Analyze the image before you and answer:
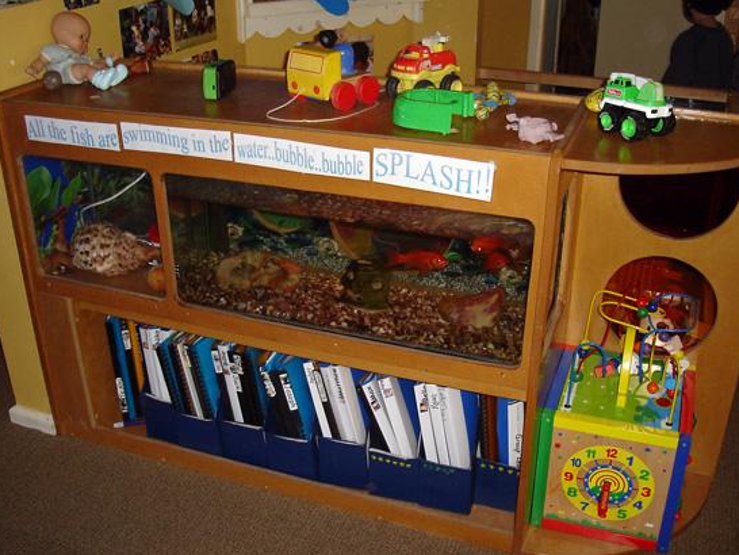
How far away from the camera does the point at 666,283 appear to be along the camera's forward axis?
79.3 inches

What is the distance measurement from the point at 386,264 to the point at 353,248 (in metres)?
0.08

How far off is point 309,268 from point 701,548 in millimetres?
1049

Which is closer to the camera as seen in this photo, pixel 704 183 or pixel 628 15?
pixel 704 183

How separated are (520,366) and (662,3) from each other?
2687 millimetres

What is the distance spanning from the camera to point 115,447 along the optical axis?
211 centimetres

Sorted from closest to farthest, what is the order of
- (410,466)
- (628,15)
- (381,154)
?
(381,154)
(410,466)
(628,15)

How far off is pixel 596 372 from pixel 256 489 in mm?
837

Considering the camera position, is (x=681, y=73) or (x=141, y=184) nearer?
(x=141, y=184)

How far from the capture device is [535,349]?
1.53 m

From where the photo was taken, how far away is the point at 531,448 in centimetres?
165

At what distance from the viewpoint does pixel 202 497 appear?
6.36ft

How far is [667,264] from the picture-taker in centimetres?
204

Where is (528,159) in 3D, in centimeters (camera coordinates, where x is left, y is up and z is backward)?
(-27, 20, -138)

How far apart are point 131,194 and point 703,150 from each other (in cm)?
128

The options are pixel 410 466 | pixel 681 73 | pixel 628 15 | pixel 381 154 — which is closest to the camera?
pixel 381 154

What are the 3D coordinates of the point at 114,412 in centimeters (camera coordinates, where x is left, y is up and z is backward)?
(66, -35, -216)

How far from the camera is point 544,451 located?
169 cm

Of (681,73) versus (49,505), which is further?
(681,73)

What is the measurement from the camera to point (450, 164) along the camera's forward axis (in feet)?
4.69

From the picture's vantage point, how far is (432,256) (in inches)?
67.5

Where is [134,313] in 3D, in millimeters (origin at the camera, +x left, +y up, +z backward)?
(535, -82, -1888)

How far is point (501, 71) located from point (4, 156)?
1.27 meters
